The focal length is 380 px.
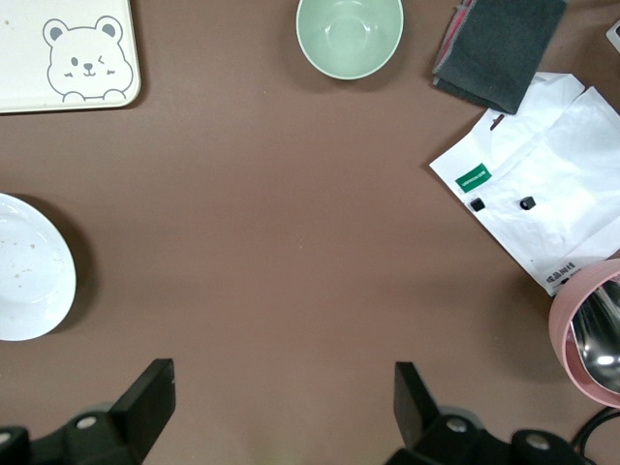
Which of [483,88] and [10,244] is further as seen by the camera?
[10,244]

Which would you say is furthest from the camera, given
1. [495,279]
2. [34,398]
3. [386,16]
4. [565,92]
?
[34,398]

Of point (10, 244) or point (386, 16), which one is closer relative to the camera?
point (386, 16)

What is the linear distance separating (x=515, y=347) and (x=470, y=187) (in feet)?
0.85

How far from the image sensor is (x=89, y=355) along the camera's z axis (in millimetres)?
597

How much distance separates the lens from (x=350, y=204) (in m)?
0.52

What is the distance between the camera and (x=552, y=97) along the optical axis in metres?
0.47

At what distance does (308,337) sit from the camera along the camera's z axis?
572 mm

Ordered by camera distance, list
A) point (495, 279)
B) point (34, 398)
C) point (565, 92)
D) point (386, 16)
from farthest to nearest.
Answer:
point (34, 398), point (495, 279), point (565, 92), point (386, 16)

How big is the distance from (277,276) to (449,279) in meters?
0.25

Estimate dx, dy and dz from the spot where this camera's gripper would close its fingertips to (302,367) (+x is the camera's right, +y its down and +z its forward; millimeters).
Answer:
(-5, 149, 421)

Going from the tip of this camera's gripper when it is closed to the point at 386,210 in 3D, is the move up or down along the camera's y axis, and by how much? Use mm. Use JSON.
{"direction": "up", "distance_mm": 92}

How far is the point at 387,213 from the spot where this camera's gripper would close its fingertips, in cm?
38.5

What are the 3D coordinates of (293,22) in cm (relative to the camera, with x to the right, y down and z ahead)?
(-2.5, -26.6, 46.9)

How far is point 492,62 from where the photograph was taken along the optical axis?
0.46 metres

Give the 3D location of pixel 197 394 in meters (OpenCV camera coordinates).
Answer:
(-0.187, 0.261, 0.605)

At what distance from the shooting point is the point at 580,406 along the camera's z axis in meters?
0.58

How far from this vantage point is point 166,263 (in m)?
0.55

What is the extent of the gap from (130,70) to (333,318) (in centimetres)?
44.2

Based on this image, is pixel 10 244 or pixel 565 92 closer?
pixel 565 92

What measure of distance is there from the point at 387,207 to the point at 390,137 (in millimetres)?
95

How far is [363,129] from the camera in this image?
0.50 meters

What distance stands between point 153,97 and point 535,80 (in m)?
0.49

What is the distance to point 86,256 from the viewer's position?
1.826ft

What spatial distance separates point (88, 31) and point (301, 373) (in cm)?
56.3

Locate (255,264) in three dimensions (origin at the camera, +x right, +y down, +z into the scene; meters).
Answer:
(-0.083, 0.045, 0.548)

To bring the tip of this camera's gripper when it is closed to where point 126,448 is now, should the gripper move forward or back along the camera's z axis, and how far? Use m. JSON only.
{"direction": "back", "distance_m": 0.073}
